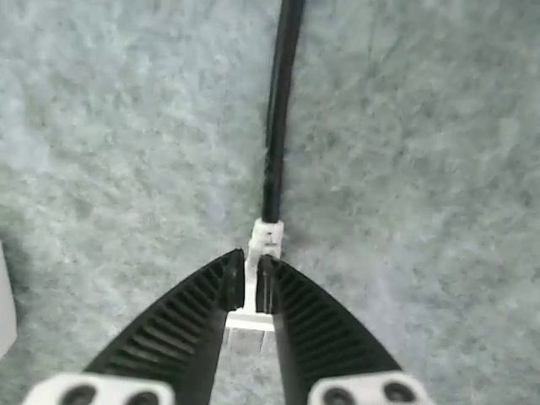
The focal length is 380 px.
Distance of pixel (55, 96) from the lens?
10.6 cm

Range to pixel (397, 121)?
10.8 cm

Need depth of the grey table at (440, 169) from the camera.
11.4 cm

How far is it from the white two-prong plug at (262, 245) over to pixel (438, 304)?
6.9 cm

